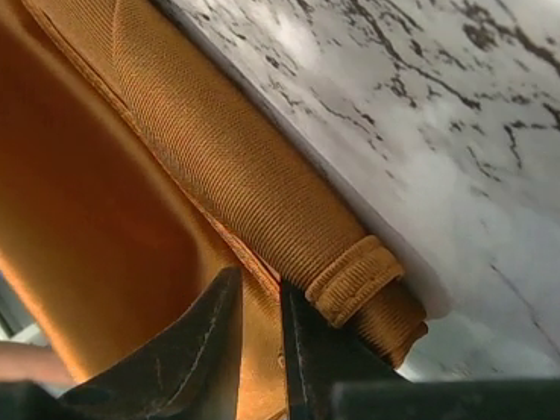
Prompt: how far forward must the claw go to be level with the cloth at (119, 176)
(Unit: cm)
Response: 3.8 cm forward.

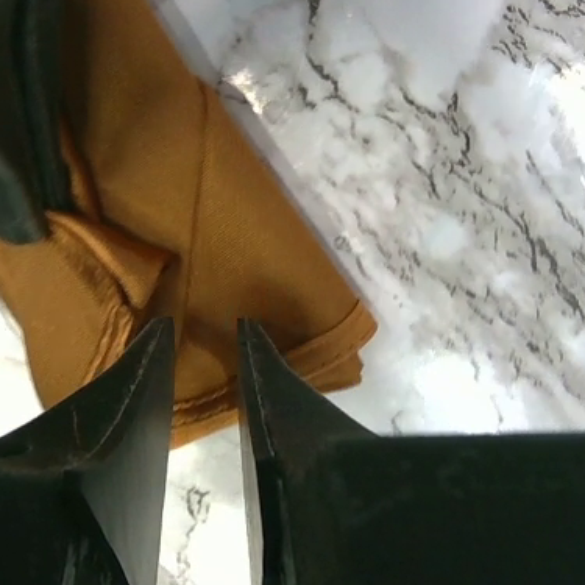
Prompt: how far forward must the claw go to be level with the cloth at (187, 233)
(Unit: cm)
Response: 2.3 cm forward.

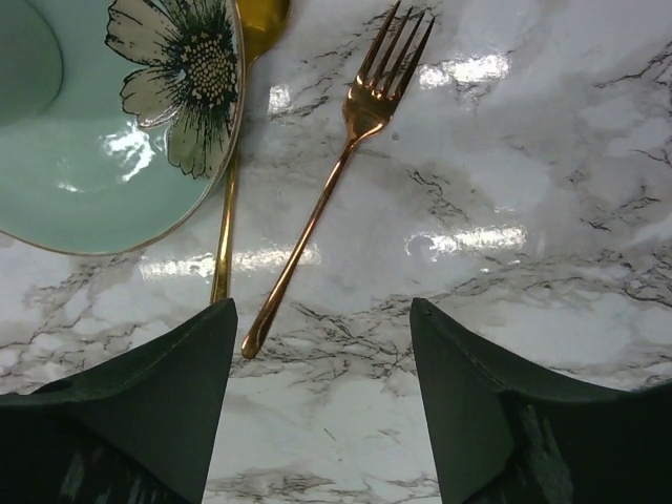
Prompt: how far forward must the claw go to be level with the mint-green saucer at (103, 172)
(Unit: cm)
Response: 9.4 cm forward.

